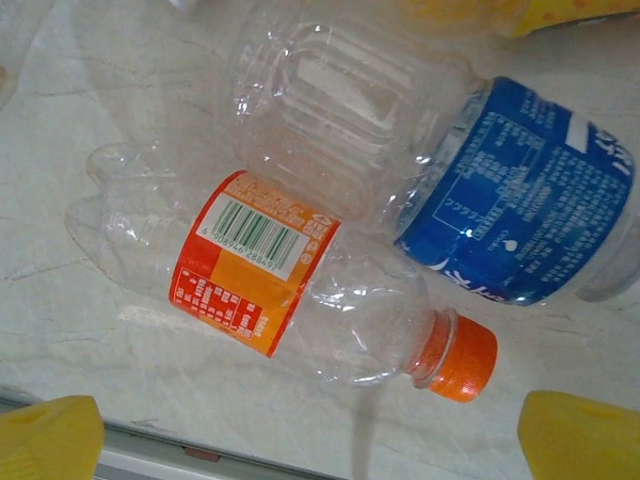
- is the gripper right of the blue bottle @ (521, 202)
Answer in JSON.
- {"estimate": false}
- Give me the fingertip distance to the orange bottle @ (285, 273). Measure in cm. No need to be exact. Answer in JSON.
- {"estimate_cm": 5}
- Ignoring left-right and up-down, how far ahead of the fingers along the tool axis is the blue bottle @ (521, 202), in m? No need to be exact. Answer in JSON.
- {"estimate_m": 0.04}
